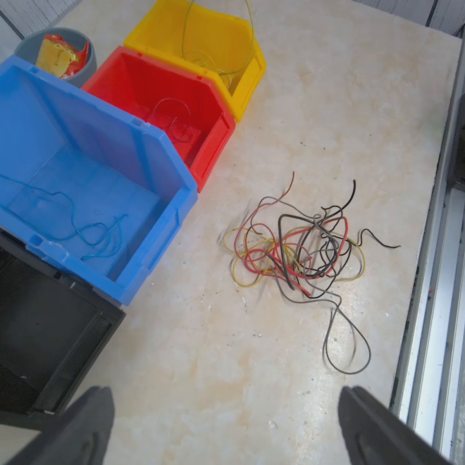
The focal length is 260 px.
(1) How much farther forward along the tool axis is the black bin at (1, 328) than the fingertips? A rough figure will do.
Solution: approximately 16 cm
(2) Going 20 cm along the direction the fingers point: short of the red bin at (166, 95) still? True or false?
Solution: true
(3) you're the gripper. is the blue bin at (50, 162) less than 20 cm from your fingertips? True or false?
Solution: false
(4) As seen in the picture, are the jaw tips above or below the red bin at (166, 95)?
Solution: below
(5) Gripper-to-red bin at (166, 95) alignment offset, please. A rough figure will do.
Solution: left 7 cm, up 10 cm
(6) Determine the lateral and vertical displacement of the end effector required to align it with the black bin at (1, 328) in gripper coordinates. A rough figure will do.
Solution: left 24 cm, down 12 cm
